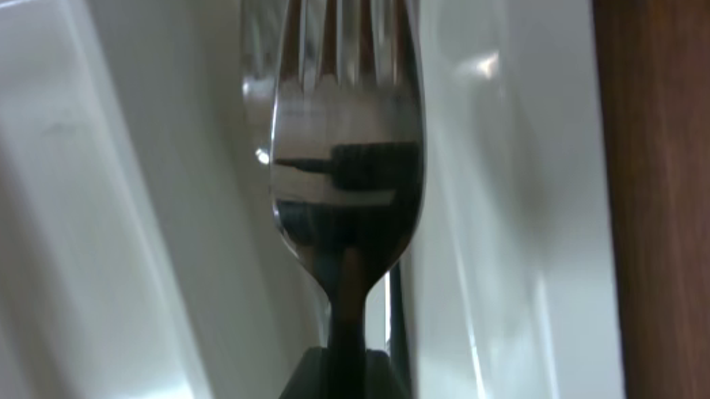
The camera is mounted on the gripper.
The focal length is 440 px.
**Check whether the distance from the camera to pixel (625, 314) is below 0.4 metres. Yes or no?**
Yes.

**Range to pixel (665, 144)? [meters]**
0.164 metres.

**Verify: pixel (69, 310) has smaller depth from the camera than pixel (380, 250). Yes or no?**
No.

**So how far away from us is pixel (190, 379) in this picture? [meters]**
0.176 metres.

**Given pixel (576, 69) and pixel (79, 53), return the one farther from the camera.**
Pixel (79, 53).

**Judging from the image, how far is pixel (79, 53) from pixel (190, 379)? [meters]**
0.132 metres.

